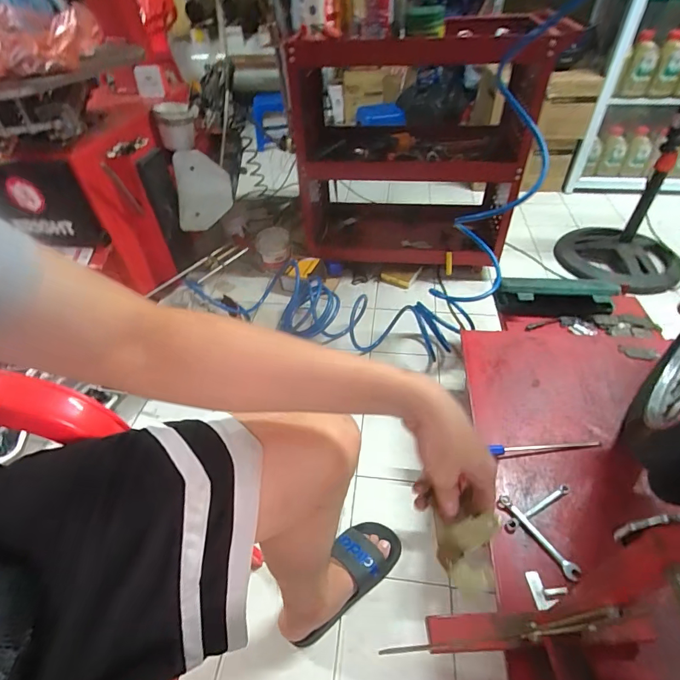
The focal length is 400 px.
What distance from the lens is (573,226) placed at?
4.860ft

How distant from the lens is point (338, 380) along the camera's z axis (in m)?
0.326

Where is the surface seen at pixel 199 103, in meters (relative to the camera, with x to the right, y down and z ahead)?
(-0.495, -0.835, 1.395)

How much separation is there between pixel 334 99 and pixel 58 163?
59.41 inches

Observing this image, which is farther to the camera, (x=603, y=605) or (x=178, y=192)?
(x=178, y=192)

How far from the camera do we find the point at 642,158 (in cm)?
148.0

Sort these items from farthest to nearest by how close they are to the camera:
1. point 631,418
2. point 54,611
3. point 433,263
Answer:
1. point 433,263
2. point 631,418
3. point 54,611

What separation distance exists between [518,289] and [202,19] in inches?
94.71

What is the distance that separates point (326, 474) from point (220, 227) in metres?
1.302

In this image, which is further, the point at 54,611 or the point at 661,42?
the point at 661,42

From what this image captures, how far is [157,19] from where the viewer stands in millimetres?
2063

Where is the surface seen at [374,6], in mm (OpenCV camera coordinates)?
(80, -771, 915)

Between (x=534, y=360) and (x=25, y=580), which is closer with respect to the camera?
(x=25, y=580)

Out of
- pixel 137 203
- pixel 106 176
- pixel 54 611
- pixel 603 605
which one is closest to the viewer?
pixel 54 611

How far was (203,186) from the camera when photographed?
48.18 inches

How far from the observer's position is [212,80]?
2106mm

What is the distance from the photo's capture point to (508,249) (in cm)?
142.2

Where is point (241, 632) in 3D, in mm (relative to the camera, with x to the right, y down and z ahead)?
(-101, 301, 408)

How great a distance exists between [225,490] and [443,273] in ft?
3.819

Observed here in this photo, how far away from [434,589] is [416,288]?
3.008ft

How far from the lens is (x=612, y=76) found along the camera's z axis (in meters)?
1.305

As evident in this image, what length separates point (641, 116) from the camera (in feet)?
4.641

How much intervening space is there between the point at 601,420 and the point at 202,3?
2698mm
